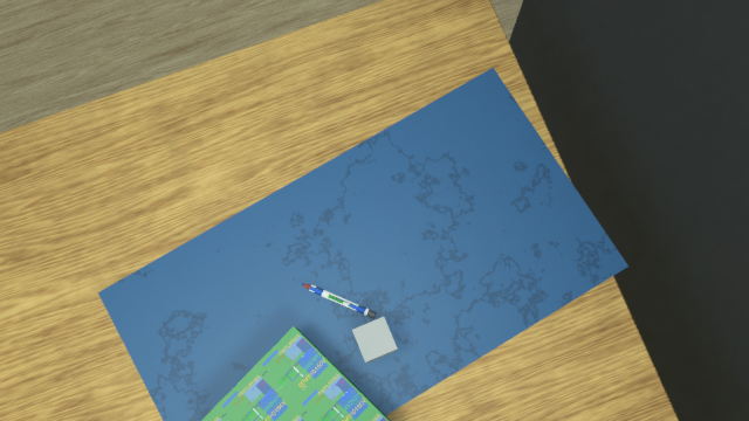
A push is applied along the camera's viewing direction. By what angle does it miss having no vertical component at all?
About 77°.
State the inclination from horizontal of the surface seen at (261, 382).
About 0°.
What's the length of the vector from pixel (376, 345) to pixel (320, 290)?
About 4.7 inches.
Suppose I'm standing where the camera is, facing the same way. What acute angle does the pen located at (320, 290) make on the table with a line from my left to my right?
About 23°.
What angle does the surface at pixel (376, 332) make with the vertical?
About 90°.
